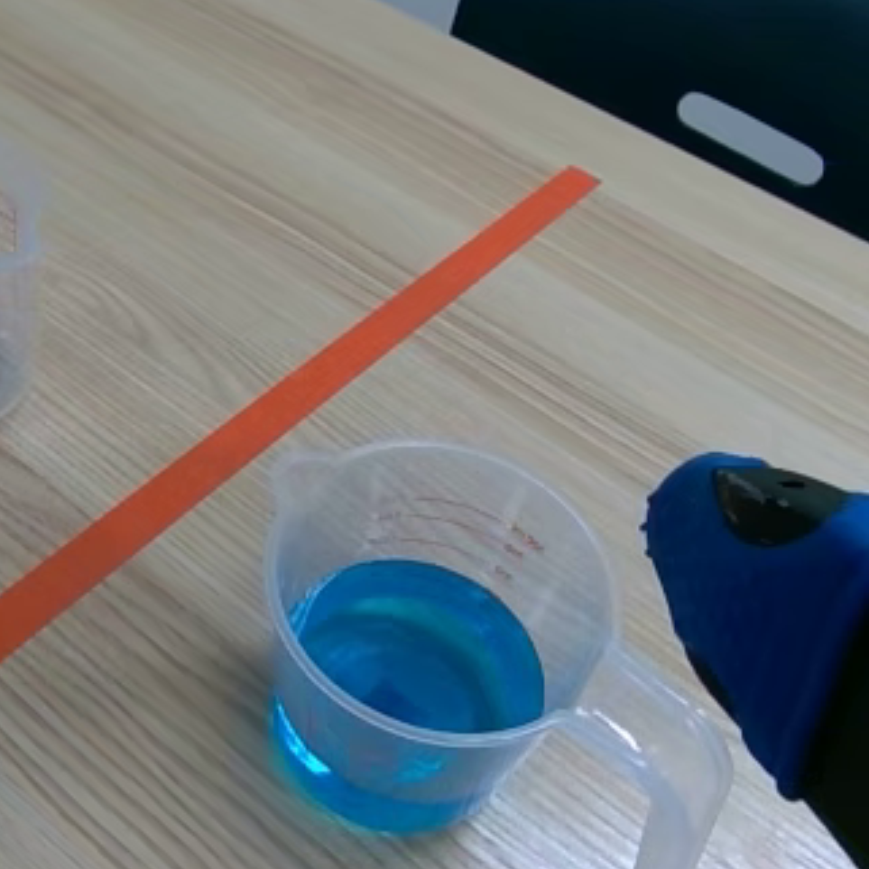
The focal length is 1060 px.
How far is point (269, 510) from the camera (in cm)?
39.5
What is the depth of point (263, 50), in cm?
60.5
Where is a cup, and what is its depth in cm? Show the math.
Location: (442, 591)
Opposite edges: (423, 829), (556, 495)
Span in the image = sqrt((556 - 423)**2 + (829 - 495)**2) = 360 px
True span ~ 10.5 cm
Depth = focal length * true span / span in the image = 1060 * 10.5 / 360 = 30.9 cm
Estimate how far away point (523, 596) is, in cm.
32.1
